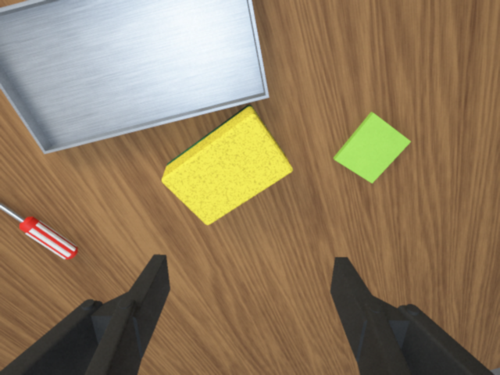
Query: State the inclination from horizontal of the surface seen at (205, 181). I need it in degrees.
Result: about 0°
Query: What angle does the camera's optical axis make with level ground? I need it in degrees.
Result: about 59°
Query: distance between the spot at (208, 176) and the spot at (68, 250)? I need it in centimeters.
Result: about 18.2 centimeters
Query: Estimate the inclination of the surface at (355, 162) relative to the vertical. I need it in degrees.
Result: about 90°
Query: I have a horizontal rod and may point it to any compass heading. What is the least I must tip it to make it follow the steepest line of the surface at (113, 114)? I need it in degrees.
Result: about 0°
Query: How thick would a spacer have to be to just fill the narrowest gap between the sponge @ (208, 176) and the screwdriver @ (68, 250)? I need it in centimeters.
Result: about 14.1 centimeters
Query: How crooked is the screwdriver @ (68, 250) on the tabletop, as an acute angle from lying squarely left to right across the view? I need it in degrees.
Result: about 56°
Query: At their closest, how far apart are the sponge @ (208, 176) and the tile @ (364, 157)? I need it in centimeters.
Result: about 5.1 centimeters
